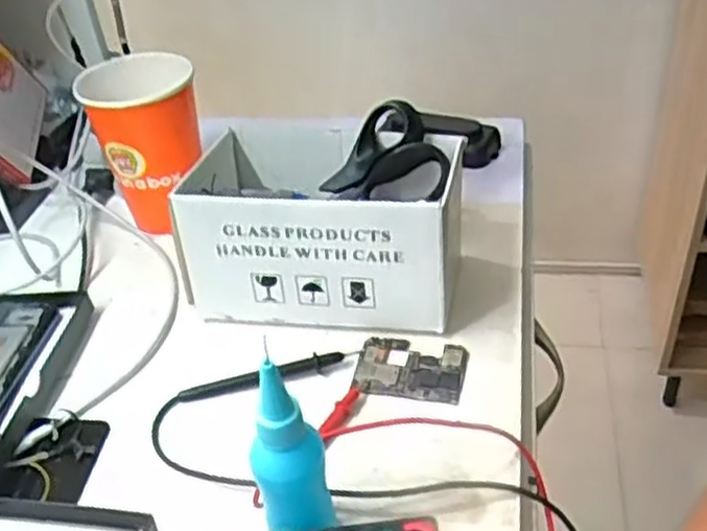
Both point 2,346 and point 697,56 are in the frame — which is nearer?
point 2,346

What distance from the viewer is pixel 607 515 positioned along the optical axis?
114.5 cm

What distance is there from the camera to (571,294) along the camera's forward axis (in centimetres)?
172.7

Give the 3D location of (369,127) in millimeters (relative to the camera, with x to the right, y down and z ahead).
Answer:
(11, -97, 548)

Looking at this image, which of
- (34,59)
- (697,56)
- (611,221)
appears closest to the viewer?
(34,59)

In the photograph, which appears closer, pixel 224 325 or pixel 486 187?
pixel 224 325

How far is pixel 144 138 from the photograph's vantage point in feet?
1.890

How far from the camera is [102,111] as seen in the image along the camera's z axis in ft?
1.867

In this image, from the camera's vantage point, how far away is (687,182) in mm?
1215

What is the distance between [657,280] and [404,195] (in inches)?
38.38

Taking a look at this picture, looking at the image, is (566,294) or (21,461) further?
(566,294)

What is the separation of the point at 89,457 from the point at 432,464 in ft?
0.666

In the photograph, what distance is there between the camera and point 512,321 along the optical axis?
1.701ft

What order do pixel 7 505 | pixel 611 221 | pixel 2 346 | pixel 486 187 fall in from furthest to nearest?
pixel 611 221, pixel 486 187, pixel 2 346, pixel 7 505

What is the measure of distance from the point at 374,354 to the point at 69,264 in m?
0.266

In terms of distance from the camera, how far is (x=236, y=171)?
1.884 feet

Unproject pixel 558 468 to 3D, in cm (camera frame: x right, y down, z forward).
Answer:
(31.0, 30.8, 117.3)

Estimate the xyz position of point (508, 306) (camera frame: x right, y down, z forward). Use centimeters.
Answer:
(10.4, 2.8, 52.6)

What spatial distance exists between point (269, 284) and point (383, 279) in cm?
7.9

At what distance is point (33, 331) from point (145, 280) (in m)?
0.087

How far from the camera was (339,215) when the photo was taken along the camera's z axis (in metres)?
0.474

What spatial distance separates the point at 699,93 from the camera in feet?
3.581

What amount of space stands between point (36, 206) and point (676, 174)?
37.02 inches
